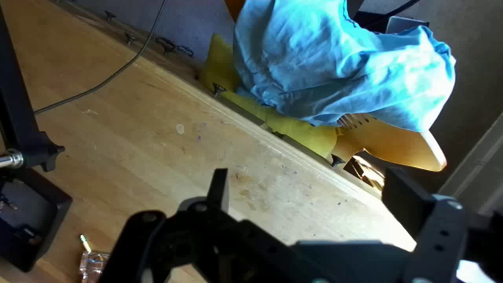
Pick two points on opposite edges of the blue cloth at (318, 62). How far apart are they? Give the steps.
True size: about 33.8 cm
Endpoints: (234, 57), (454, 70)
Apparent size = sqrt((454 - 234)^2 + (70 - 57)^2) = 220 px
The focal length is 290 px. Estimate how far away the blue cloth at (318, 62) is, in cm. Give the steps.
Depth = focal length * true size / apparent size = 290 * 33.8 / 220 = 44.6 cm
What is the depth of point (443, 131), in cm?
116.0
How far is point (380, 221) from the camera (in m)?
0.46
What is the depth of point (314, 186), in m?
0.47
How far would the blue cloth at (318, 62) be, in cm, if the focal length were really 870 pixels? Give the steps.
Depth = focal length * true size / apparent size = 870 * 33.8 / 220 = 133.7 cm
